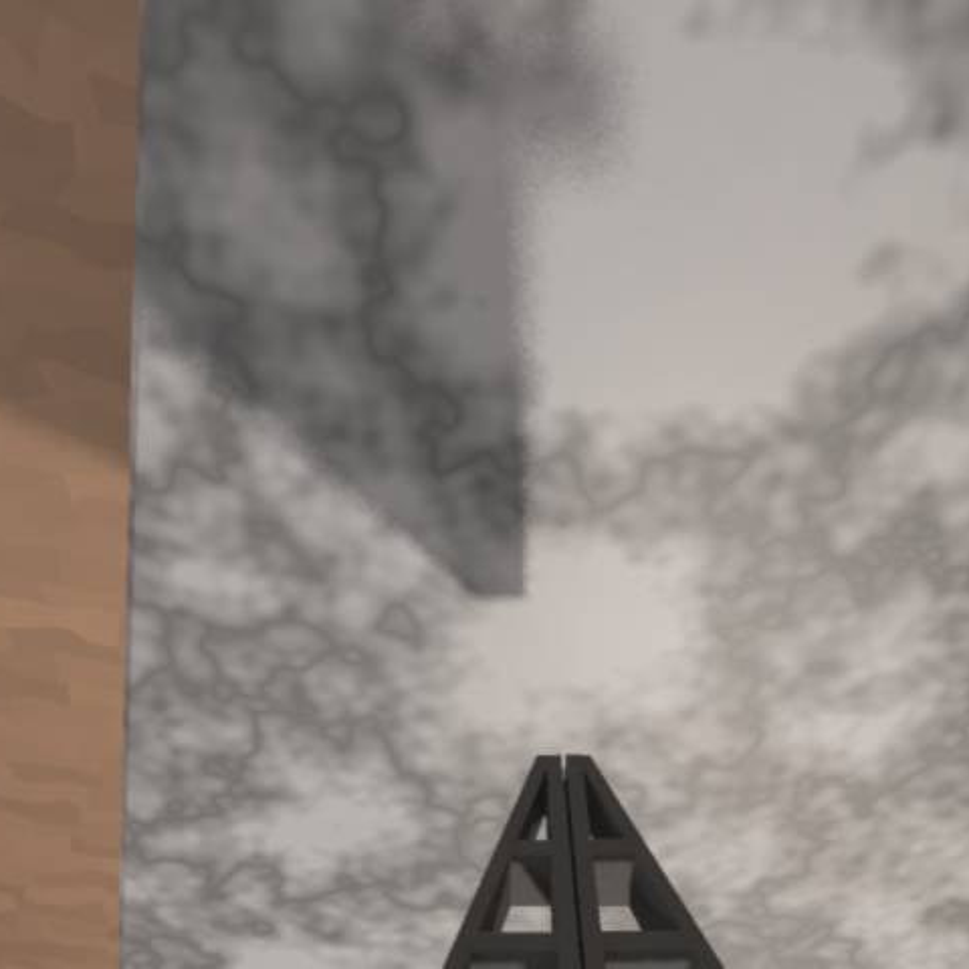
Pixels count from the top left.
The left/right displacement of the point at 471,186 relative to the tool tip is 0.015 metres left.
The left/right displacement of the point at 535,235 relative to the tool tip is 0.005 metres left.
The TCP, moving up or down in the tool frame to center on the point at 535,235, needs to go 0.087 metres up.
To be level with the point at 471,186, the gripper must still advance 0.025 metres.
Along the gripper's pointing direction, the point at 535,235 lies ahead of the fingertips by 0.025 metres.
